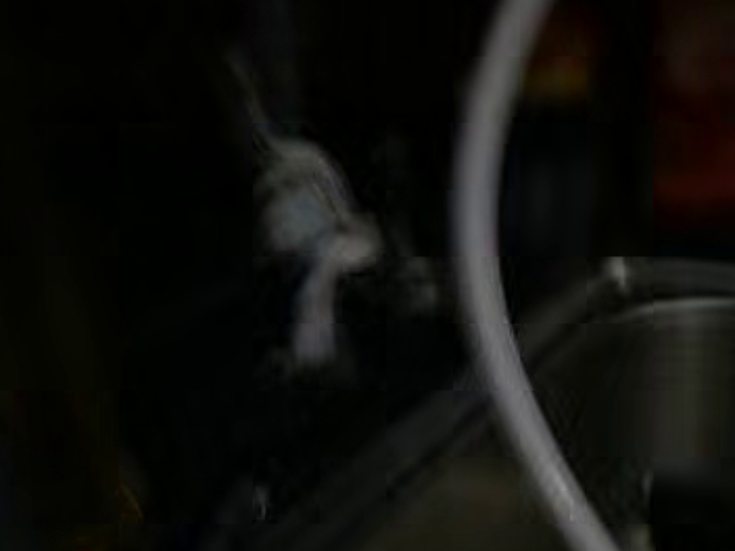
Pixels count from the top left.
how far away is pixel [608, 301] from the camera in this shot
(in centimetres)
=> 54.7 cm, roughly.
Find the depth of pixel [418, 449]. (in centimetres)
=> Somewhere near 38.9 cm.
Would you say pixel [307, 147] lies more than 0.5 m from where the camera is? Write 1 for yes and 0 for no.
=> 0
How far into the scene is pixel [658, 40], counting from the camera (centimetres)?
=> I'd estimate 59.2 cm.
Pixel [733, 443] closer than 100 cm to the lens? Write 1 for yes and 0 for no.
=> 1
